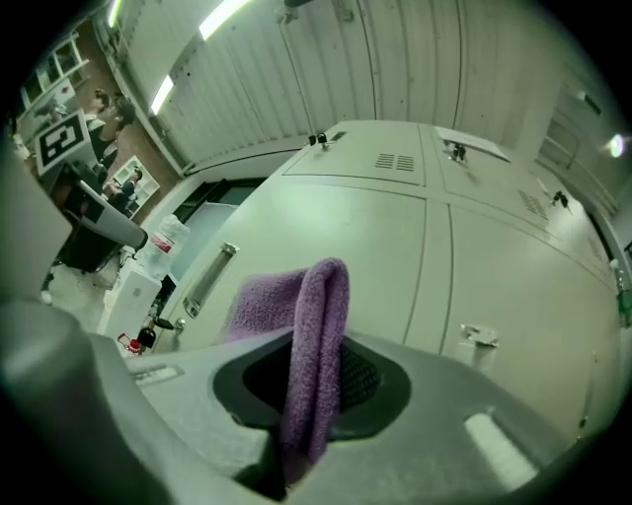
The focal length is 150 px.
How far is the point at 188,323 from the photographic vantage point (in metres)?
0.142

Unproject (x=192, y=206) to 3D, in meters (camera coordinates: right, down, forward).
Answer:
(-2.401, -0.884, 2.330)

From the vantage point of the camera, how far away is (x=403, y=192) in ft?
0.589

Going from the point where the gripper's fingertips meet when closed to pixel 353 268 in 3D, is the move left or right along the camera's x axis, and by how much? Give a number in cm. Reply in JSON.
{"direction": "right", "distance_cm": 4.1}

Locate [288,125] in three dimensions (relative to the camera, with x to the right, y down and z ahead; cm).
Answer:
(-34.4, -158.0, 151.8)

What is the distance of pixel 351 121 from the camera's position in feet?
1.508

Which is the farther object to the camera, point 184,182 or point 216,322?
point 184,182

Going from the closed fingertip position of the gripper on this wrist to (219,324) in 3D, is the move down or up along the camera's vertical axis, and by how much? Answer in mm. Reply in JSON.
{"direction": "down", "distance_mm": 24}

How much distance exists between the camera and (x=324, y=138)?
1.004ft

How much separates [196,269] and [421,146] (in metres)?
0.499

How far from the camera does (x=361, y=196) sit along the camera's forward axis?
0.628ft

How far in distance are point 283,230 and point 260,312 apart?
104 millimetres

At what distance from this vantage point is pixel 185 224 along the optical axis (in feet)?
6.929

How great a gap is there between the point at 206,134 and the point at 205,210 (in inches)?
61.45

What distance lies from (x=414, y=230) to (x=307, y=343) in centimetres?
15.1

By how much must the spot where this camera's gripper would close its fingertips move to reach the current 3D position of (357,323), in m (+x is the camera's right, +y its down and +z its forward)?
(0.040, 0.004, 0.004)

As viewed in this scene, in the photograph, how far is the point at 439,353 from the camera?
0.081 metres

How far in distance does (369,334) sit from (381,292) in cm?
3.7

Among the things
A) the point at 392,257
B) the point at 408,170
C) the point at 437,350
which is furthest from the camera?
the point at 408,170

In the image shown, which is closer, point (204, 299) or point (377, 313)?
point (377, 313)

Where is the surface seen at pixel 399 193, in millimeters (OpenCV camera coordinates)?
(113, -80, 180)

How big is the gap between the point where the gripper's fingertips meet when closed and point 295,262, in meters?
0.067

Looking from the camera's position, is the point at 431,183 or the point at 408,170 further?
the point at 408,170

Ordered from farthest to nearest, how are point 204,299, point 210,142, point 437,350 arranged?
point 210,142 → point 204,299 → point 437,350

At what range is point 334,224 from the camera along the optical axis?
174 mm

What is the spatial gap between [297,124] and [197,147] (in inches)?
108.51

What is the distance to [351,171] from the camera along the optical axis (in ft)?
0.772
